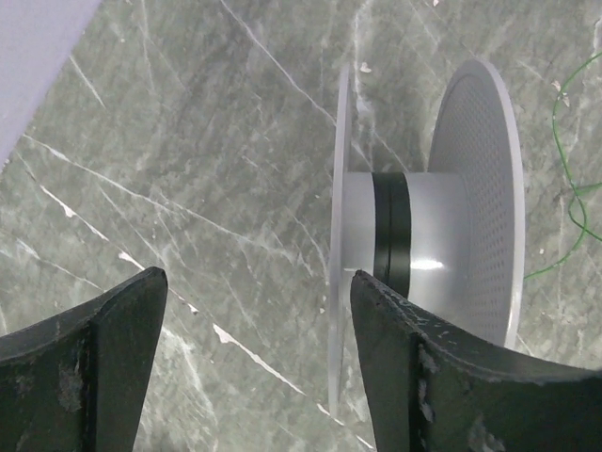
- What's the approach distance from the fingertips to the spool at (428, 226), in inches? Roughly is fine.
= 2
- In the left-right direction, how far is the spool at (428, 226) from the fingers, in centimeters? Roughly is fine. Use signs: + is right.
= 8
